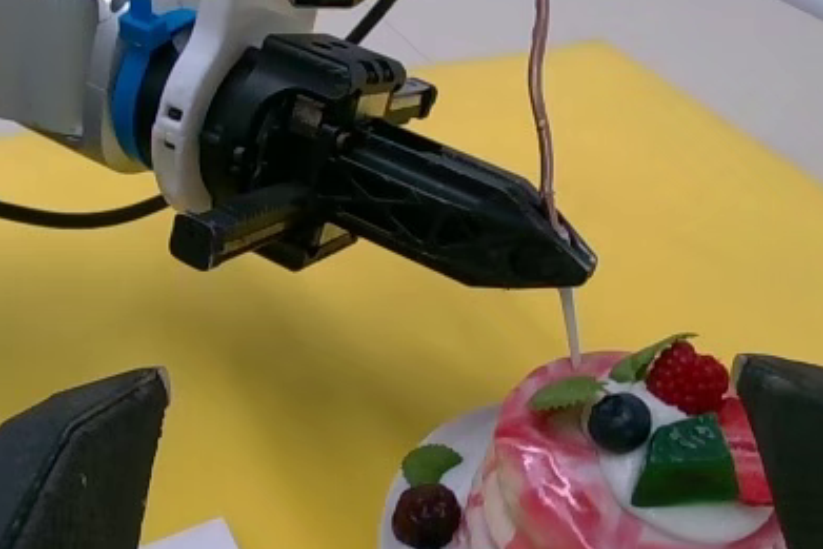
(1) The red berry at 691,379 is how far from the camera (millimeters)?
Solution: It's 203mm away.
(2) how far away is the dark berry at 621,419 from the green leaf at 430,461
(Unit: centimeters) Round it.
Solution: About 8cm, straight-line.
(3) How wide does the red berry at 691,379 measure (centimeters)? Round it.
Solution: 2cm, roughly.
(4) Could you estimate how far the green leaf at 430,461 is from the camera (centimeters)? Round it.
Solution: It's about 26cm away.
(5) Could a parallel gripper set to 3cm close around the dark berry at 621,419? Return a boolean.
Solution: True
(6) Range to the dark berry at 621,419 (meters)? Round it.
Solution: That's 0.20m.
